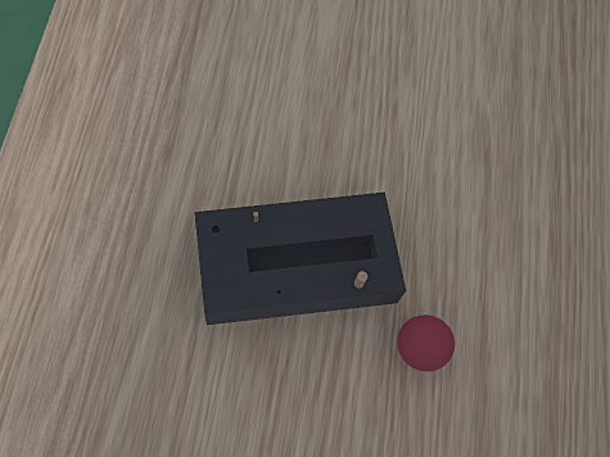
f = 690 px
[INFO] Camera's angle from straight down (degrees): 23 degrees
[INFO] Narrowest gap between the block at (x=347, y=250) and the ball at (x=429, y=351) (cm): 2.5 cm
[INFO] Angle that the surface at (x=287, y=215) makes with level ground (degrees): 0 degrees
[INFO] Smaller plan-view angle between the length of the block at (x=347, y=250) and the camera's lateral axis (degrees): 9 degrees
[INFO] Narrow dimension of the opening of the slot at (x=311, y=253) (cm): 2.6 cm
